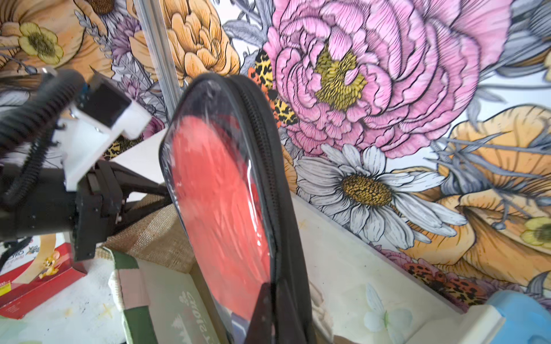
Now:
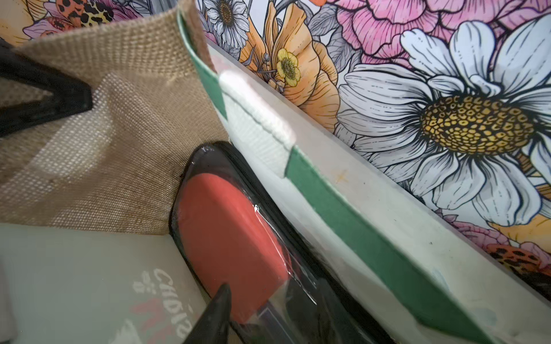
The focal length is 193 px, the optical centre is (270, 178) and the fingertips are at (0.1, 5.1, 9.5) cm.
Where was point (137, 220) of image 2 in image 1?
[175, 261]
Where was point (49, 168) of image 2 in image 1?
[153, 229]
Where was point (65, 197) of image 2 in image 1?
[154, 244]
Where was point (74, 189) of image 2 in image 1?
[159, 240]
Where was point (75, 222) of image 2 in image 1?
[152, 259]
